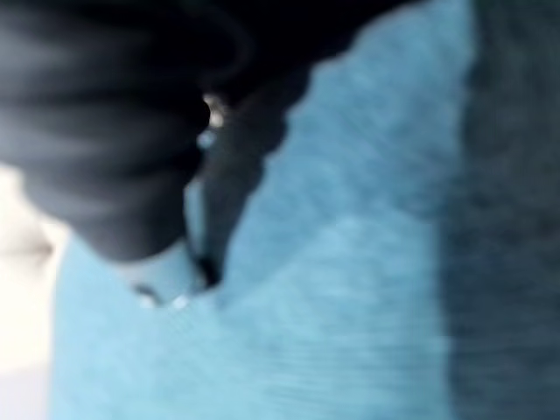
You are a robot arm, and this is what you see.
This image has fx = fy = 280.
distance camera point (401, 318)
0.08 m

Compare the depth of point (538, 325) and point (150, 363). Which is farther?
point (150, 363)

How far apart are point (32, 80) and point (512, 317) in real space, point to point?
0.13 m

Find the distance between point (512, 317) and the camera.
0.07 m

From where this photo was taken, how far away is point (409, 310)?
0.08 m

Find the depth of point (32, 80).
0.07 m

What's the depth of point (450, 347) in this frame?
0.08 m

